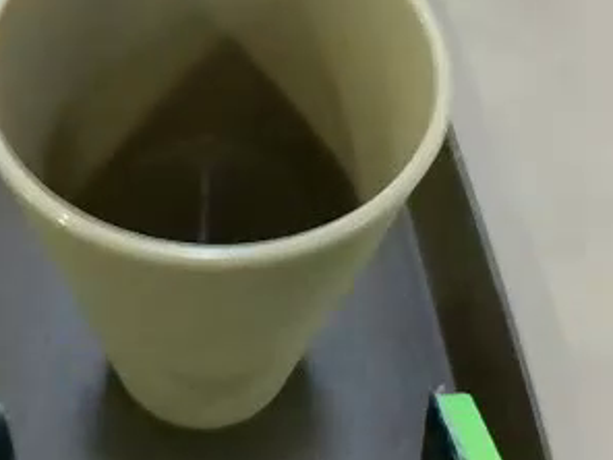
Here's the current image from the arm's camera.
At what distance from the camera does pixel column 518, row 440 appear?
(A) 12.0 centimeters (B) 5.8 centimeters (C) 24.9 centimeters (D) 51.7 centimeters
(C) 24.9 centimeters

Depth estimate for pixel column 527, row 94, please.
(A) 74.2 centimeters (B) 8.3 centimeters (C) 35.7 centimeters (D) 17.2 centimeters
(C) 35.7 centimeters

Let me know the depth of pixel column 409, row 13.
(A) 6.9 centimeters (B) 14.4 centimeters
(B) 14.4 centimeters

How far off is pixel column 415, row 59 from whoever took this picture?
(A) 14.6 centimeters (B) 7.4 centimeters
(A) 14.6 centimeters

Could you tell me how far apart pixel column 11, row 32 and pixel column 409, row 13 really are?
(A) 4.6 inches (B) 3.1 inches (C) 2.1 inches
(B) 3.1 inches

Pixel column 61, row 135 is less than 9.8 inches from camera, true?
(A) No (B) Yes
(B) Yes

